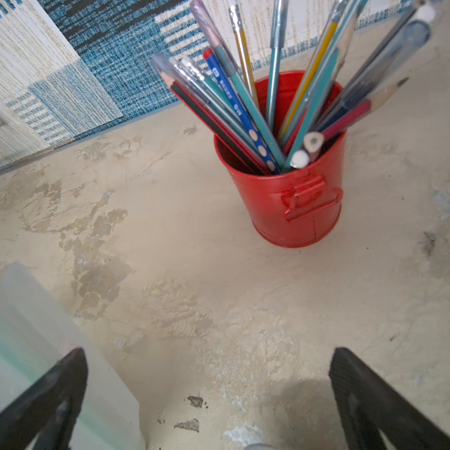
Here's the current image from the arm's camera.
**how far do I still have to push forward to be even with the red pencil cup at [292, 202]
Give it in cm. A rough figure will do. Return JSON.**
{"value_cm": 10}

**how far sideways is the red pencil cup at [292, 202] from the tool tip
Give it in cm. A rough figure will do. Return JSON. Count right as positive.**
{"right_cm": 6}

